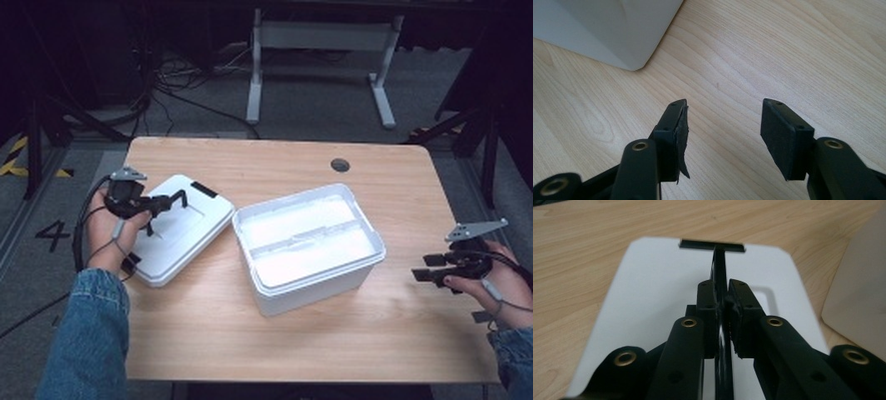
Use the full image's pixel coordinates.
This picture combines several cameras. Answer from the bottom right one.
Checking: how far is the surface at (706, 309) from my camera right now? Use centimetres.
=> 8.3 cm.
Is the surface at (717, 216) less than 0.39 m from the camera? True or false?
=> True.
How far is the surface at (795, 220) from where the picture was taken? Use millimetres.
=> 333 mm.
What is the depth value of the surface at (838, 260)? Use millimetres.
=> 294 mm.
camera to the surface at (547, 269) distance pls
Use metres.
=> 0.207 m.
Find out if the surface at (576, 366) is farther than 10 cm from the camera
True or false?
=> True.
